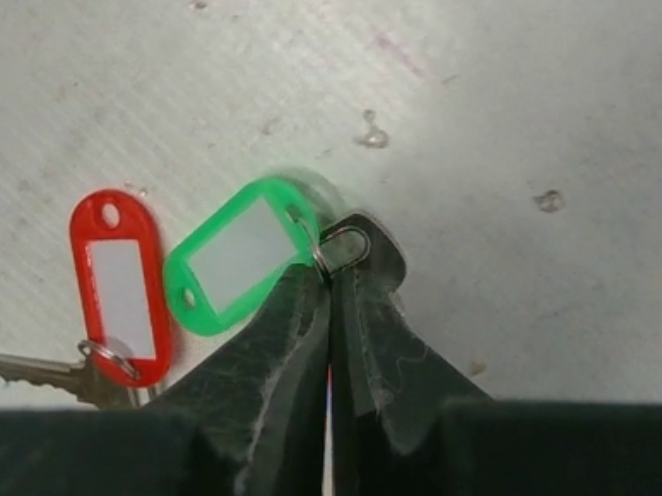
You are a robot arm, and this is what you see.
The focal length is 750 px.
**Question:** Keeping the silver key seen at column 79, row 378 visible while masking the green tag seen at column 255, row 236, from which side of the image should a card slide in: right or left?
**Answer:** right

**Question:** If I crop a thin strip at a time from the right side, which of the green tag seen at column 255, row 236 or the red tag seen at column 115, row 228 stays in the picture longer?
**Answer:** the red tag

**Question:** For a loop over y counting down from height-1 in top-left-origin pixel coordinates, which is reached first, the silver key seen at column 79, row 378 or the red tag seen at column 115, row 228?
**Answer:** the silver key

